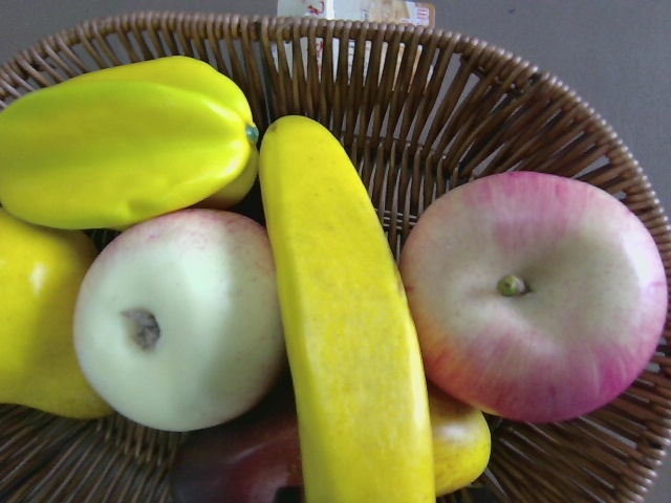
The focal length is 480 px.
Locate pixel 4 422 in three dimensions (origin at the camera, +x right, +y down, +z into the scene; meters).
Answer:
(-0.145, 0.076, 0.210)

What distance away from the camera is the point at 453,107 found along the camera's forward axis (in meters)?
0.19

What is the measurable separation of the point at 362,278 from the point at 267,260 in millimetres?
37

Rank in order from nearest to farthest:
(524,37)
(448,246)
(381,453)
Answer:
(381,453) → (448,246) → (524,37)

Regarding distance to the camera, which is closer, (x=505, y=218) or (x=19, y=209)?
(x=505, y=218)

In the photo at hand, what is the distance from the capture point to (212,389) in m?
0.15

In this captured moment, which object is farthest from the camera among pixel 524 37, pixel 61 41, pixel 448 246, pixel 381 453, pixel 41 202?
pixel 524 37

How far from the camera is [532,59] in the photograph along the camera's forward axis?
0.708 feet

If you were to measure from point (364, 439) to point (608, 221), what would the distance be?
9.1cm

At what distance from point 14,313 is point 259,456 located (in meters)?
0.10

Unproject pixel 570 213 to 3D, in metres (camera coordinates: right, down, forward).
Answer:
(0.067, -0.010, 0.138)

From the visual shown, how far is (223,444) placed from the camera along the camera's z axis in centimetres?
16.6

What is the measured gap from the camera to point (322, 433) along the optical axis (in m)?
0.12

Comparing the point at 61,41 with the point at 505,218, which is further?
the point at 61,41

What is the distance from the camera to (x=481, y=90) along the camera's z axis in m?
0.18

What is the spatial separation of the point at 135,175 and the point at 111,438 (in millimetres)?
131

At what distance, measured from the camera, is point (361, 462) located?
12.3cm

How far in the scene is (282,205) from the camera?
157 millimetres

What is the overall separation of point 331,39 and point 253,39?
0.03 m

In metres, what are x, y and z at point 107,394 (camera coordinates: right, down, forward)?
(-0.075, 0.047, 0.158)

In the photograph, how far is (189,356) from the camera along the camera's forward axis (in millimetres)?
150

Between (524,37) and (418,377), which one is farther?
(524,37)

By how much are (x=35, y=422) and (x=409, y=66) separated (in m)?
0.22
